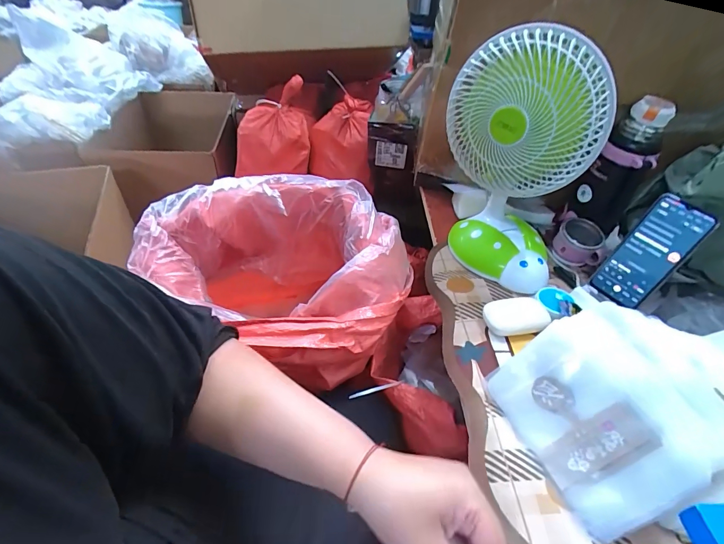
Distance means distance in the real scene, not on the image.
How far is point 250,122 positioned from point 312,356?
2.252ft

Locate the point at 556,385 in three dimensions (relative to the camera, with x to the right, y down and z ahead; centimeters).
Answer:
(21.7, 12.7, 41.8)

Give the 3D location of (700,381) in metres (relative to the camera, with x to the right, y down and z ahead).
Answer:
(0.347, 0.112, 0.384)

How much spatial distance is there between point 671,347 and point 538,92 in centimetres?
32.7

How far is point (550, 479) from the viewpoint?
0.40m

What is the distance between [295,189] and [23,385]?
44.6 cm

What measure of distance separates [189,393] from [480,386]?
13.10 inches

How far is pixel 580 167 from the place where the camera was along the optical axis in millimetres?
492

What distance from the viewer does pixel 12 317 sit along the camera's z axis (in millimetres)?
187

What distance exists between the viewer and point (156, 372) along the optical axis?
0.926 ft

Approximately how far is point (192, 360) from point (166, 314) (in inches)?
1.78

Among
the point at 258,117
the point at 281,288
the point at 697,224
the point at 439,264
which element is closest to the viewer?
the point at 697,224

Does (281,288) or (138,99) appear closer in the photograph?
(281,288)

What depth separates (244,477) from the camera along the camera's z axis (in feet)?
1.37

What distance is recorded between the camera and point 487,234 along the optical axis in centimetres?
61.7

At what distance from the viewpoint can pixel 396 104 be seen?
80.6cm

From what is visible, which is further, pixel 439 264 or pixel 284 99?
pixel 284 99

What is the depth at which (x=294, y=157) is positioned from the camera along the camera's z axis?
972 mm

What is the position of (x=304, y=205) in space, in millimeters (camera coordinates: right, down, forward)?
(-90, -104, 590)

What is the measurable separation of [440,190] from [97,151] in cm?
102.8

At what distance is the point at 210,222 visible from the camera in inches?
23.48

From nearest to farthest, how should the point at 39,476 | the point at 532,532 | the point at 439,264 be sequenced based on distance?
1. the point at 39,476
2. the point at 532,532
3. the point at 439,264

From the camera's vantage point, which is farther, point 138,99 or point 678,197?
point 138,99
